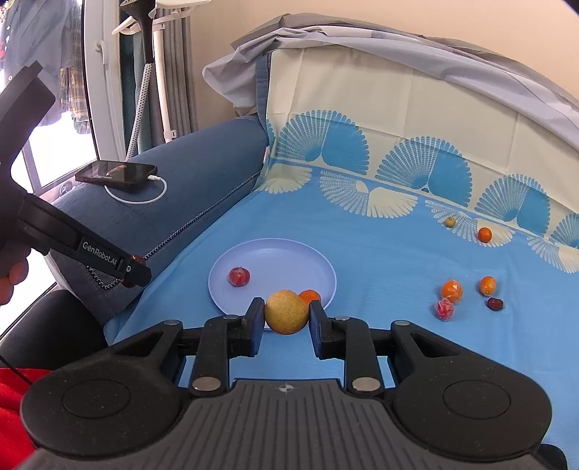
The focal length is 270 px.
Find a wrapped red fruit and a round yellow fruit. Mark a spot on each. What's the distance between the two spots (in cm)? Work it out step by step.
Wrapped red fruit: pixel (444, 310), depth ≈ 36.5 cm
Round yellow fruit: pixel (285, 311), depth ≈ 13.3 cm
Offset across the image ≈ 25.6 cm
Depth offset = 36.5 − 13.3 = 23.2 cm
Total distance = √(offset across the image² + depth offset²) = √(25.6² + 23.2²) = 34.5 cm
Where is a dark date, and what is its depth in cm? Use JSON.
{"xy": [494, 303], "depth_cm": 36.9}
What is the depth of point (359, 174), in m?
0.717
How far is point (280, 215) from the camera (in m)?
0.616
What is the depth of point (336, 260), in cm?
49.4
